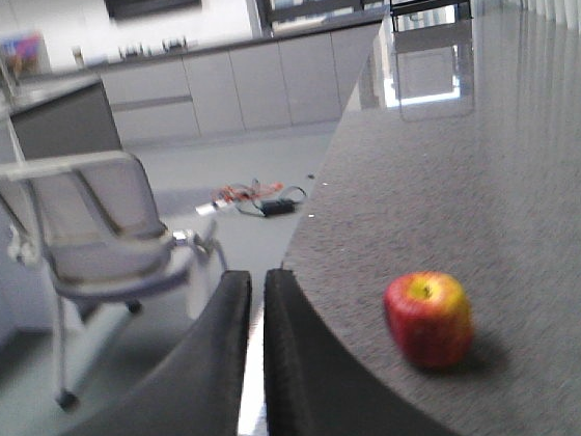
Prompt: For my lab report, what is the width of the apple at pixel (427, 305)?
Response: 6.4 cm

